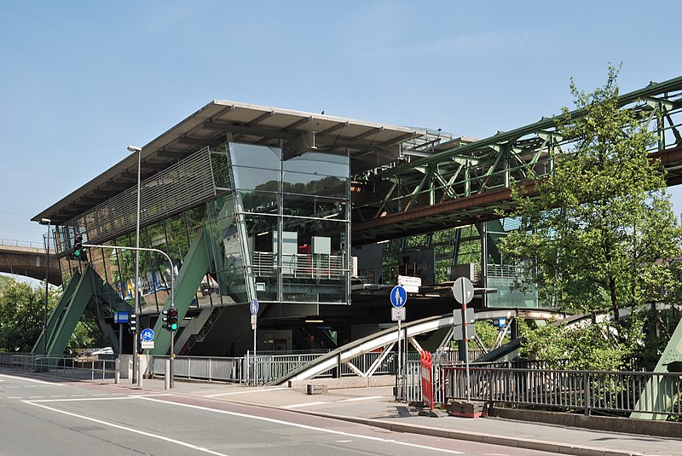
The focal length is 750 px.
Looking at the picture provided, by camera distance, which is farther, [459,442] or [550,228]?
[550,228]

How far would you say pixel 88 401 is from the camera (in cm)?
2455

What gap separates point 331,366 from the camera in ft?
101

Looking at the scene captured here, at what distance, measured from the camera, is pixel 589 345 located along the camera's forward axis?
1819 centimetres

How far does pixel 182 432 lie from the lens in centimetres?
1575

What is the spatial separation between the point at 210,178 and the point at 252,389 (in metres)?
13.1

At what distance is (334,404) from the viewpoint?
74.0 ft

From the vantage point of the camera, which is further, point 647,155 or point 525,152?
point 525,152

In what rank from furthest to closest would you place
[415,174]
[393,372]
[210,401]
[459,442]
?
[415,174], [393,372], [210,401], [459,442]

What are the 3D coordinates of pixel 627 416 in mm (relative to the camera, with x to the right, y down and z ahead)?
(6179, 4058, 16156)

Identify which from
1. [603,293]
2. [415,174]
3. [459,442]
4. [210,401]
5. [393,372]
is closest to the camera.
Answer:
[459,442]

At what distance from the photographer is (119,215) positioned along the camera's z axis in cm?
5188

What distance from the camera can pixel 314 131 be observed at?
37.1 m

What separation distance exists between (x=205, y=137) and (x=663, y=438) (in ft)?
92.8

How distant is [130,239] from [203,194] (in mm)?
14856

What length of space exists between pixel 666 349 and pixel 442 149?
1104 inches

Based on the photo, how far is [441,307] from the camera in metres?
50.3

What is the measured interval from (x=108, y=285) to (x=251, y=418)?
40486 mm

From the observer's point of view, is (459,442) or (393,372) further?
(393,372)

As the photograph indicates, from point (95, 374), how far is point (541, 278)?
100 ft

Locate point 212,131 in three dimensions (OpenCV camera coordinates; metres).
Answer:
(-6.21, -4.66, 36.28)

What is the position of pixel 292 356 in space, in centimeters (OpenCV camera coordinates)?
(-204, 545, 3175)

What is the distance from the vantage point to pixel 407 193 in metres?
47.4
